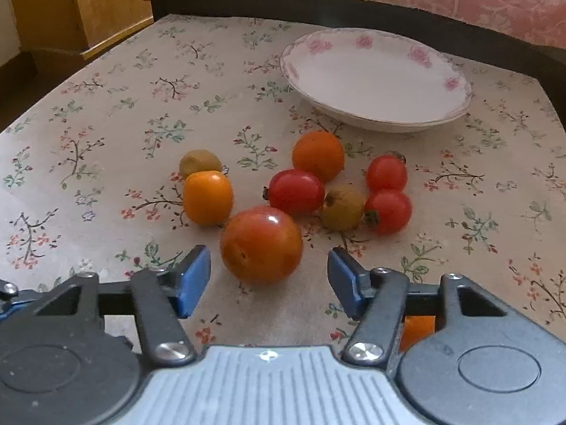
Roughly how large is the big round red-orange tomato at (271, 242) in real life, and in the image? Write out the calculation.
Real size ≈ 4.2 cm
Endpoints: (222, 258), (300, 234)
Apparent size = √((300 - 222)² + (258 - 234)²) = 82 px
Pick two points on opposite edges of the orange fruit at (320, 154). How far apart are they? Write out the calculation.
Real size ≈ 3.6 cm
Endpoints: (296, 142), (343, 166)
Apparent size = √((343 - 296)² + (166 - 142)²) = 53 px
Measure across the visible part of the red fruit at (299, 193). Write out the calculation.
Real size ≈ 3.5 cm
Endpoints: (270, 179), (322, 204)
Apparent size = √((322 - 270)² + (204 - 179)²) = 58 px
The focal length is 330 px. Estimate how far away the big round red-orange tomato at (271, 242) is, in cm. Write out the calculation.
Distance from the camera = focal length · real size / apparent size = 330 · 4.2 / 82 = 16.9 cm
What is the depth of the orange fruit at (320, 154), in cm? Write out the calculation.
Distance from the camera = focal length · real size / apparent size = 330 · 3.6 / 53 = 22.4 cm
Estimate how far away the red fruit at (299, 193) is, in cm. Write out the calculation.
Distance from the camera = focal length · real size / apparent size = 330 · 3.5 / 58 = 19.9 cm
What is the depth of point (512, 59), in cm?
32.1
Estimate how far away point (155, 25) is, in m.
0.447
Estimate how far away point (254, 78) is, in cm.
33.0
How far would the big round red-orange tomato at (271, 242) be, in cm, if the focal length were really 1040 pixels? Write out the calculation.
Distance from the camera = focal length · real size / apparent size = 1040 · 4.2 / 82 = 53.3 cm
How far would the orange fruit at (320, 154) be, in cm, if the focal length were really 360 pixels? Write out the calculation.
Distance from the camera = focal length · real size / apparent size = 360 · 3.6 / 53 = 24.5 cm
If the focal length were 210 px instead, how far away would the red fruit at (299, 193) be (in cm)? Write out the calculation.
Distance from the camera = focal length · real size / apparent size = 210 · 3.5 / 58 = 12.7 cm
